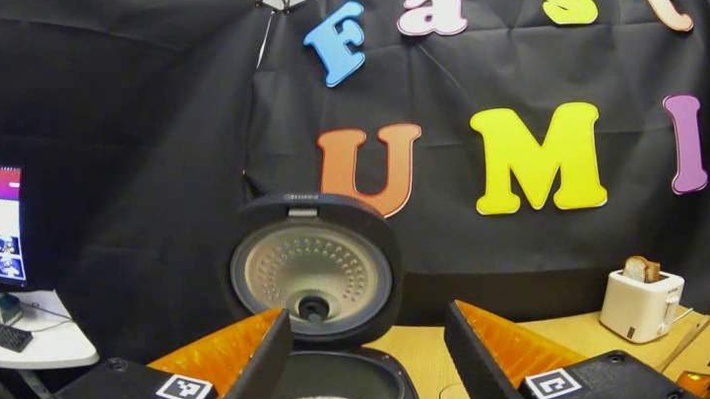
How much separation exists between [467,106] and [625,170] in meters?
0.45

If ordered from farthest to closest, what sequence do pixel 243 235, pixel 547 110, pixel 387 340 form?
pixel 387 340 → pixel 547 110 → pixel 243 235

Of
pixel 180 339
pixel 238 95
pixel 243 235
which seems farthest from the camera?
pixel 238 95

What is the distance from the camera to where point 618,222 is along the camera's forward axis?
0.55m

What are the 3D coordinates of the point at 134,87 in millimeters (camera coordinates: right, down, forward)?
(-645, -349, 684)

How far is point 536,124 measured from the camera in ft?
2.11

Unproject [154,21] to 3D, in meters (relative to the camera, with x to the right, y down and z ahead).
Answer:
(-0.639, -0.605, 0.669)

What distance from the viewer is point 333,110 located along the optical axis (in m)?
0.93

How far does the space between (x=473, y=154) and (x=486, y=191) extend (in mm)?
112

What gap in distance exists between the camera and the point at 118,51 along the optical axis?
612 millimetres

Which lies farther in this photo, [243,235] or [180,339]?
[180,339]

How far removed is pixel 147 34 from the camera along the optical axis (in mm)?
668

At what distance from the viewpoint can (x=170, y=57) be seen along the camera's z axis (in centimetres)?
75.4

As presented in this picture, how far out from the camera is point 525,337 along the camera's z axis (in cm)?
9.8

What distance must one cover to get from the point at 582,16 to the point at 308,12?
951 millimetres

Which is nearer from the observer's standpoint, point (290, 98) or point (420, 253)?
point (420, 253)

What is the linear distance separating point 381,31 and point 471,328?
994 millimetres

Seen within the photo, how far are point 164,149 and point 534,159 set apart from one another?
99.9cm

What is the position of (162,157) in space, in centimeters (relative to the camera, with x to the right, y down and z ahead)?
(-56.5, -12.9, 78.8)

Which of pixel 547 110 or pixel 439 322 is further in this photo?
pixel 439 322

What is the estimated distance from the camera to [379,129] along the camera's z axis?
33.88 inches

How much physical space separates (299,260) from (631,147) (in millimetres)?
769

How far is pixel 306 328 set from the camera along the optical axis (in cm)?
39.1
